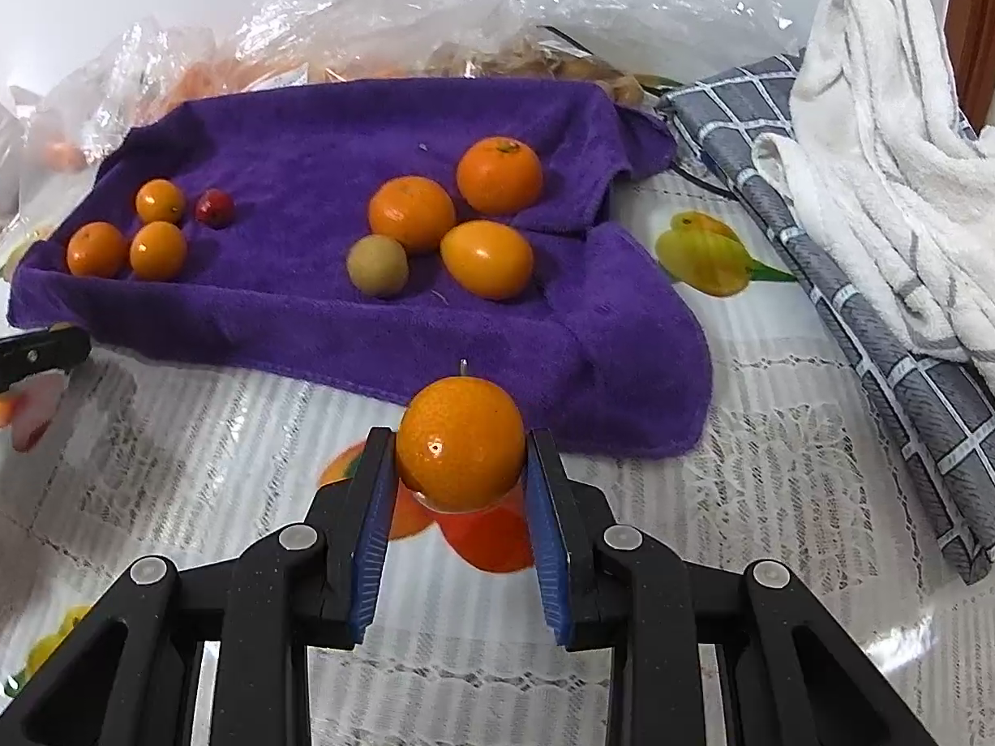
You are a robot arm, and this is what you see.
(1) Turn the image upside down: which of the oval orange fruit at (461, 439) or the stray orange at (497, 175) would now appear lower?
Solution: the stray orange
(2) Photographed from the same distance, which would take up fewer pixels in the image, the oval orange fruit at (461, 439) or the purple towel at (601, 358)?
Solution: the oval orange fruit
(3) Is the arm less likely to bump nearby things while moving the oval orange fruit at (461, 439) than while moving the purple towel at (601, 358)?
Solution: yes
